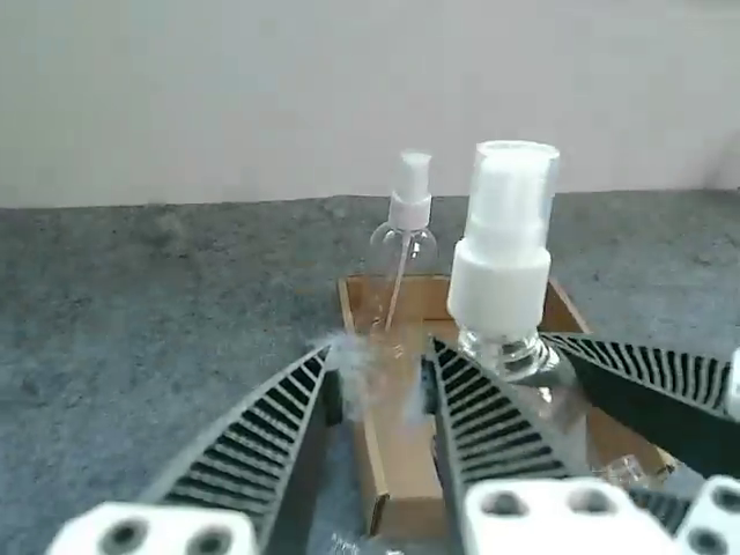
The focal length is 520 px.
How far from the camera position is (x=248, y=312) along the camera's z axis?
0.365 meters

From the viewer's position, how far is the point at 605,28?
0.448 metres

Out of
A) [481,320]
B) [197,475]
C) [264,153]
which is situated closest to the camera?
[197,475]

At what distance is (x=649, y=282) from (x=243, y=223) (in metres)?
0.354

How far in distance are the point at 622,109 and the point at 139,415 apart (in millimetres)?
488

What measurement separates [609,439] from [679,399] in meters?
0.198

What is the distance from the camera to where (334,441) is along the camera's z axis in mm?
295

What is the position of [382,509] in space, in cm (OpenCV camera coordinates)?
(0.6, 10.4, 23.4)

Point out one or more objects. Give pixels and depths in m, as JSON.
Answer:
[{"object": "cardboard box", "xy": [376, 457], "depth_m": 0.245}]

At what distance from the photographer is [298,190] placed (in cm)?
47.8

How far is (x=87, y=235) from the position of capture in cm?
41.0

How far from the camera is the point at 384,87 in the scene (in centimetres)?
43.7

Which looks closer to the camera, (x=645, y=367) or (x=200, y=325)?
(x=645, y=367)

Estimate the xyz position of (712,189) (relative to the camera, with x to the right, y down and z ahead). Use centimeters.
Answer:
(39.2, -9.8, 59.6)

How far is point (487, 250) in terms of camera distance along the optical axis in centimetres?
11.8

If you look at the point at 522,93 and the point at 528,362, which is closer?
the point at 528,362

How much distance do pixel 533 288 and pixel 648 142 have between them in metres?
0.499

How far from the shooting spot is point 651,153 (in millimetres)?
542
